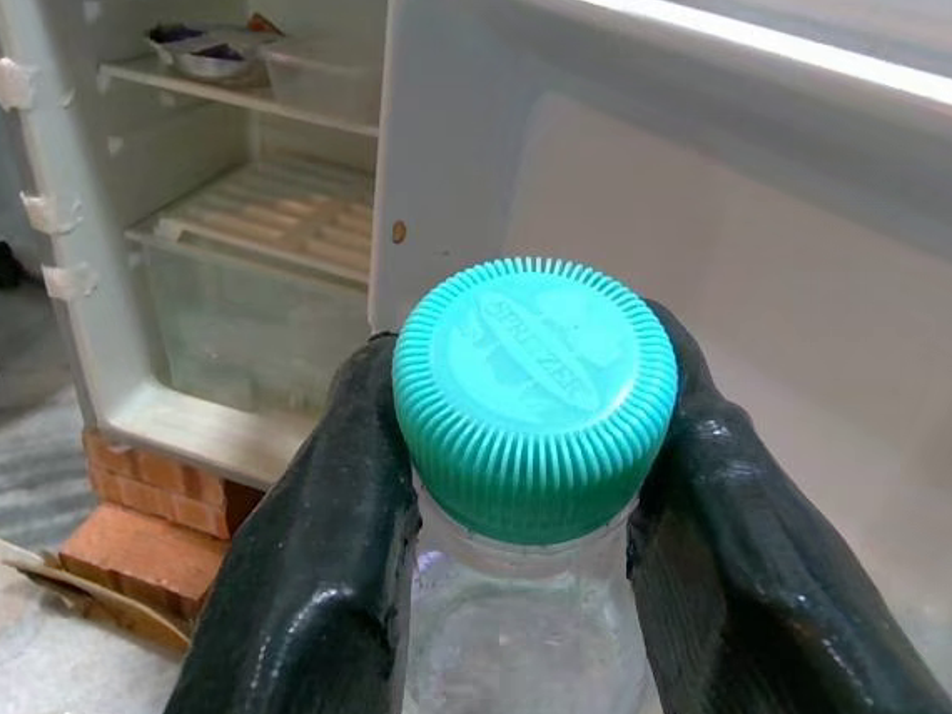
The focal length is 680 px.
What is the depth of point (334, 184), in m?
0.854
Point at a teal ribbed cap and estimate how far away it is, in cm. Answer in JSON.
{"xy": [536, 367], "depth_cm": 7.3}
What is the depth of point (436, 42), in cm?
32.9
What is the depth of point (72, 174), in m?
0.652
